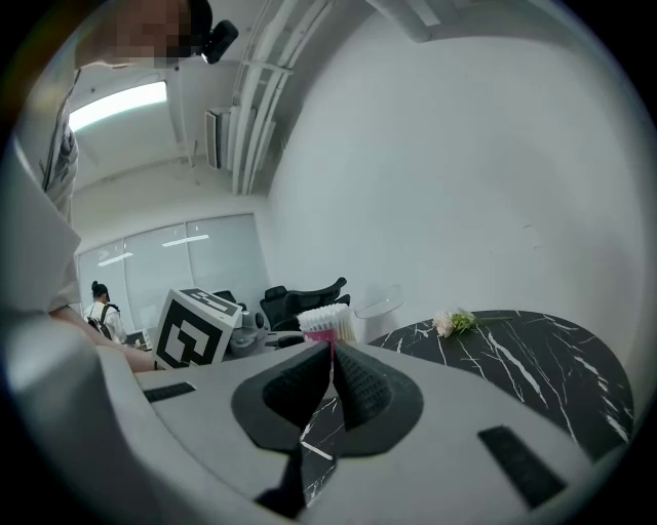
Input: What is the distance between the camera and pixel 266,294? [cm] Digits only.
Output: 215.2
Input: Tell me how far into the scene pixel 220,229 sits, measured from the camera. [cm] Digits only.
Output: 210.0
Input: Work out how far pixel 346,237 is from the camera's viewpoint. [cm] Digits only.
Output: 109.2
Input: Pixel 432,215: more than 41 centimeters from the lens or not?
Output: yes
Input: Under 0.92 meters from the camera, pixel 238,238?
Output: no
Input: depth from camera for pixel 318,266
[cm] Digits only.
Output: 149.1
